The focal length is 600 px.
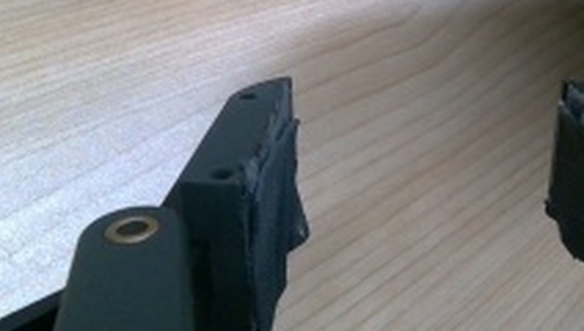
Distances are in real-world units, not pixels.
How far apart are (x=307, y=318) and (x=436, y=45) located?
0.104 meters

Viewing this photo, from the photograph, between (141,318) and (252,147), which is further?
(252,147)

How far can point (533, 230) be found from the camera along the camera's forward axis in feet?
0.623

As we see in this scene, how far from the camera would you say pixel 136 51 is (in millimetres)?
171

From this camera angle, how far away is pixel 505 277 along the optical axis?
0.181 m

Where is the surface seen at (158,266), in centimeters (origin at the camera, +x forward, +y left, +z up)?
(6.8, 1.4, -1.1)

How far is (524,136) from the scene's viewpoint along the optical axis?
20.2 cm

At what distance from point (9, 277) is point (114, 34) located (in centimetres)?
6.8

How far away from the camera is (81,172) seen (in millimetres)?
156

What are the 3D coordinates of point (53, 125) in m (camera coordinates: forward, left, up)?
(0.158, 0.059, 0.010)

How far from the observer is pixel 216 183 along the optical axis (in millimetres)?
76

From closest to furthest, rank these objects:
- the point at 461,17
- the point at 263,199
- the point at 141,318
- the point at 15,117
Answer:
1. the point at 141,318
2. the point at 263,199
3. the point at 15,117
4. the point at 461,17

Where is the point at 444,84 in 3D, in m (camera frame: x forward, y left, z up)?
(0.200, -0.053, 0.028)

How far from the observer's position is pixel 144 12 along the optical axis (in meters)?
0.176

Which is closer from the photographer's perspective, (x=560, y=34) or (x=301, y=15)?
(x=301, y=15)

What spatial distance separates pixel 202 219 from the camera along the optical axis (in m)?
0.078

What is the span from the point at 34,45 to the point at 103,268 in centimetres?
11.4

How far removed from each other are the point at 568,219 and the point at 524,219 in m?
0.098

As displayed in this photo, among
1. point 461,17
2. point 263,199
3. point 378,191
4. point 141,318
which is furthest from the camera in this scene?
point 461,17

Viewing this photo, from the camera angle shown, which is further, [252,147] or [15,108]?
[15,108]

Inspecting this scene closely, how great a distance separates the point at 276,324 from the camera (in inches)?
6.20

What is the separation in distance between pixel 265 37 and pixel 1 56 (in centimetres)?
7.1

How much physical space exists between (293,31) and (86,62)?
0.201ft
